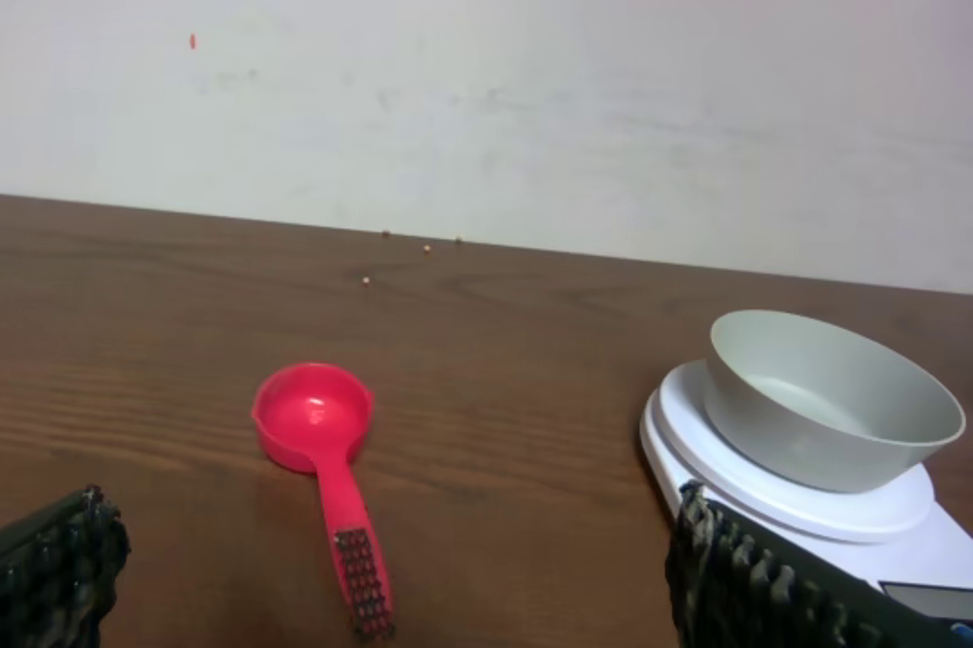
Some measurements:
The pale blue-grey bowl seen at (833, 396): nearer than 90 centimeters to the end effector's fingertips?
Yep.

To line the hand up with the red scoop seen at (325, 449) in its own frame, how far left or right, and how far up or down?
3.9 centimeters left and 11.8 centimeters down.

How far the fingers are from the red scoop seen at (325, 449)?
21.1 centimeters.

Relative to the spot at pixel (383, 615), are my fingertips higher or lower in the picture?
Higher.

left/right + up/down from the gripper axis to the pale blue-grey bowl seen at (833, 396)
26.3 centimeters right and 12.3 centimeters down.

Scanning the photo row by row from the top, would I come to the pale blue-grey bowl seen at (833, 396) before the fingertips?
Yep.

